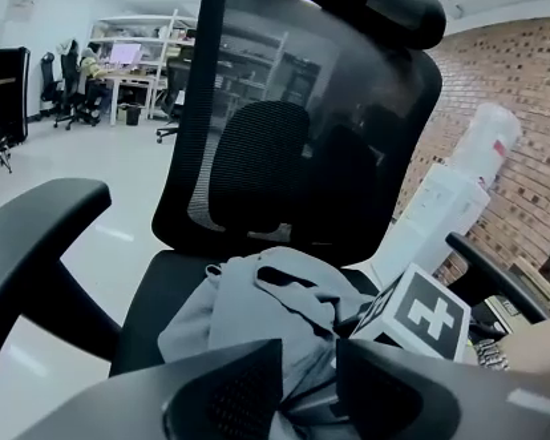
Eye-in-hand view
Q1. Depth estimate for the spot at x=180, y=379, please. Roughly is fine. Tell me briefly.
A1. Depth: 56 millimetres.

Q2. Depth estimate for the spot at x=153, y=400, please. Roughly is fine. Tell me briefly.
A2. Depth: 45 millimetres.

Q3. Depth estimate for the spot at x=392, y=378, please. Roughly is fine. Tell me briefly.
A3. Depth: 53 millimetres.

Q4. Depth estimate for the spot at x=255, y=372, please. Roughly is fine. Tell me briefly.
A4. Depth: 81 millimetres.

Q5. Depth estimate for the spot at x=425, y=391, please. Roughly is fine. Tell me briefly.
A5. Depth: 39 millimetres.

